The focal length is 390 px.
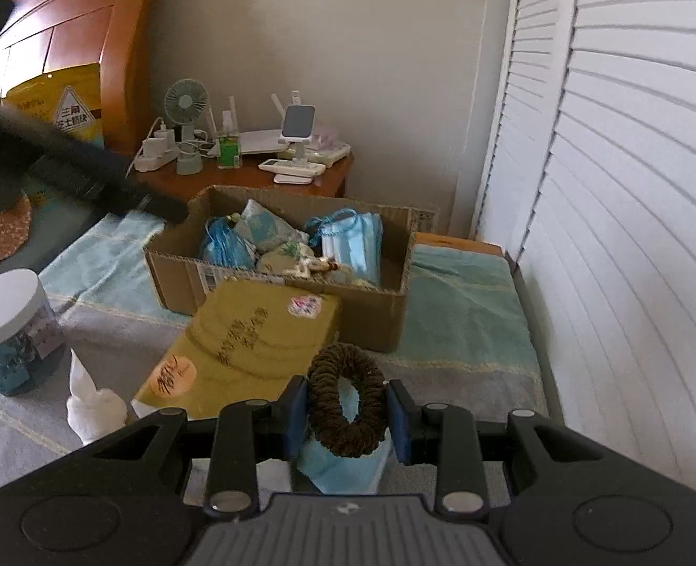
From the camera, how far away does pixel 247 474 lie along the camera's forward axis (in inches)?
2.48

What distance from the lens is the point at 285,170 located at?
75.4cm

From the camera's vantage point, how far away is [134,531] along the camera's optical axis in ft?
0.142

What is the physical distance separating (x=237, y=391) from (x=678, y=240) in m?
0.262

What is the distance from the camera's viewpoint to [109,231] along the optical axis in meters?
0.466

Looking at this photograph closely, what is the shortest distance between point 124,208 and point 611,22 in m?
0.381

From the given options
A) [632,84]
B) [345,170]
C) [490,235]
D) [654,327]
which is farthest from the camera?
[345,170]

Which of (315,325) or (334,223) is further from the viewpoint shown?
(334,223)

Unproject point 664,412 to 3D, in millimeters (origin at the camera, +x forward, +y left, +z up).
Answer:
(151, -170, -68)

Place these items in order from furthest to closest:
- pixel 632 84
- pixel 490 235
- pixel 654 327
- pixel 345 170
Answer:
pixel 345 170
pixel 490 235
pixel 632 84
pixel 654 327

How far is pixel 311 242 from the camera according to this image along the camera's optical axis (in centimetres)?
39.8

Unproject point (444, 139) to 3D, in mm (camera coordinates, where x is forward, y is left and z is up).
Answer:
(907, -237, 354)

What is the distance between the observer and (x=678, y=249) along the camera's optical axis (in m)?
0.161

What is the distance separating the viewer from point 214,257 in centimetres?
33.1

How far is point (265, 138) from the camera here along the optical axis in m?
0.880

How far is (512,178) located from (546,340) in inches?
16.13

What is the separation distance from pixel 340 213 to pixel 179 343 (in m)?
0.218

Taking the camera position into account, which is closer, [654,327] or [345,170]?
[654,327]

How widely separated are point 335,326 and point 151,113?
35.93 inches

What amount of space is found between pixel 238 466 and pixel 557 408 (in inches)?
11.78

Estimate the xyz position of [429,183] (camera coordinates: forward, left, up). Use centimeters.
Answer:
(97.8, -20.8, 25.6)

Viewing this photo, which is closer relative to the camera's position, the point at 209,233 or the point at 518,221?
the point at 209,233

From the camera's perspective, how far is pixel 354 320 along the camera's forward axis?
0.975ft
